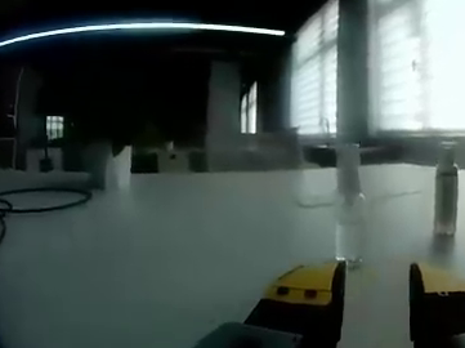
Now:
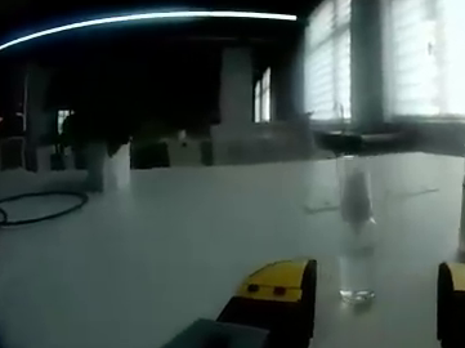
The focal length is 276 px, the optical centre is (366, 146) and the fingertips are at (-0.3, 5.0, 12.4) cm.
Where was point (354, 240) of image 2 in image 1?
[347, 211]
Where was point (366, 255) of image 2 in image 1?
[357, 226]
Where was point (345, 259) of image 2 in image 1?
[339, 228]
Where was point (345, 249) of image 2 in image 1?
[339, 219]
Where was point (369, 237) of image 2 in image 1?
[359, 212]
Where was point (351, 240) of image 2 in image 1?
[344, 212]
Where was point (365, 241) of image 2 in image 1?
[356, 214]
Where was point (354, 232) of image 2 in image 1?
[348, 204]
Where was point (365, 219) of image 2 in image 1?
[356, 194]
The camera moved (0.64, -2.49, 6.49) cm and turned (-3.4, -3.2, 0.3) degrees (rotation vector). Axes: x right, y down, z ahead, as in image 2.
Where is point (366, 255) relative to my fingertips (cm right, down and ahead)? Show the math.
Same point in image 1: (357, 226)
Lens distortion: too large to triangulate
Depth by eye ≈ 20.8 cm
Right of the camera ≈ 0.0 cm
Down from the camera ≈ 8.7 cm
Offset = (right, down, depth) - fingertips = (0.0, 8.7, 20.8) - (-0.3, 5.0, 12.4) = (0.3, 3.7, 8.4) cm
Would the fingertips close on that exact spot? no
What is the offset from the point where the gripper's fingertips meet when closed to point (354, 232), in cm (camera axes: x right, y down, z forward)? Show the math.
Same point in image 1: (348, 204)
Lens distortion: small
Corrected for the turn = (348, 204) rotated by (3.4, 3.2, -0.3) degrees = (364, 187)
Disparity in y = 187 - 232 = -45 px
Pixels from centre = 187 - 146 = 41 px
Depth = (focal length × move down - pixels from centre × move ahead) / disparity = (276 × (-2.49) - 41 × 6.49) / (-45) = (-687.24 - 266.09) / (-45) = -953.33 / (-45) = 21.2 cm
Right of the camera ≈ -0.9 cm
Down from the camera ≈ 6.8 cm
Offset = (right, down, depth) - fingertips = (-0.9, 6.8, 21.2) - (-0.3, 5.0, 12.4) = (-0.6, 1.8, 8.8) cm
Would the fingertips close on that exact spot? no
